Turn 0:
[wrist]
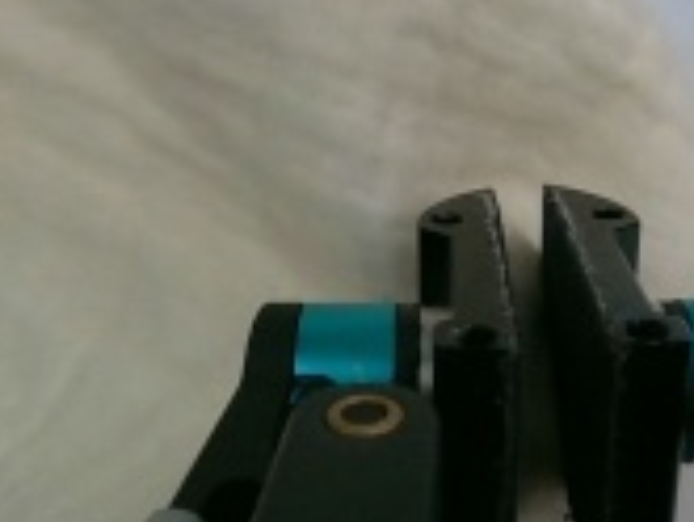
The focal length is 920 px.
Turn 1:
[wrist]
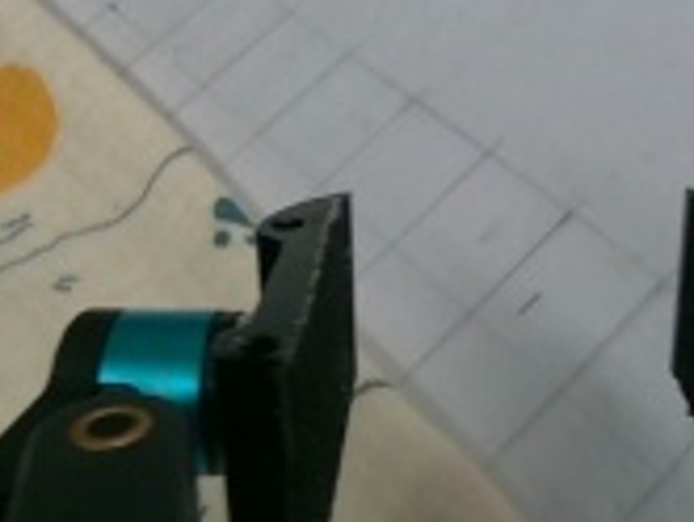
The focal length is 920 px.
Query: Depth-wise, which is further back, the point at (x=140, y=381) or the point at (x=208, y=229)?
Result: The point at (x=208, y=229).
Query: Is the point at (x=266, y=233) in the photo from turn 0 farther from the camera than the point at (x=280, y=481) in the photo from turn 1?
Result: Yes.
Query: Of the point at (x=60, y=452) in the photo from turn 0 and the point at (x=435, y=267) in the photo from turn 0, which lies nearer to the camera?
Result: The point at (x=435, y=267) in the photo from turn 0.
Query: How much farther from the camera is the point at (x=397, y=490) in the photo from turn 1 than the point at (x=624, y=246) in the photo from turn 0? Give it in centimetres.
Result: 3.6 cm.
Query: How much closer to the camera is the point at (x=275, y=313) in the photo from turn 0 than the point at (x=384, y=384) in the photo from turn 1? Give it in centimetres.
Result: 5.0 cm.
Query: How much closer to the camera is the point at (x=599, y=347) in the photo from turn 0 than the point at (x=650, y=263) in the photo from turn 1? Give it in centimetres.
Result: 6.2 cm.
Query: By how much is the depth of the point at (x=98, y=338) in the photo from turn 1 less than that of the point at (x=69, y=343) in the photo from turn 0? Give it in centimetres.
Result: 7.2 cm.
